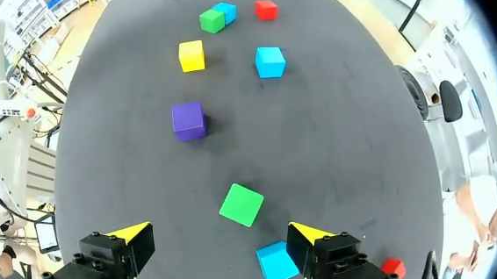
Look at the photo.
(1) If the picture were reflected across its vertical centre line, is the light-blue cube near 270,61 then to the left or right of the purple cube near 189,125?
Solution: left
(2) Suppose the camera were aimed squarely at the purple cube near 189,125. Which way, right or left, should it pan to center the light-blue cube near 270,61?
Solution: right
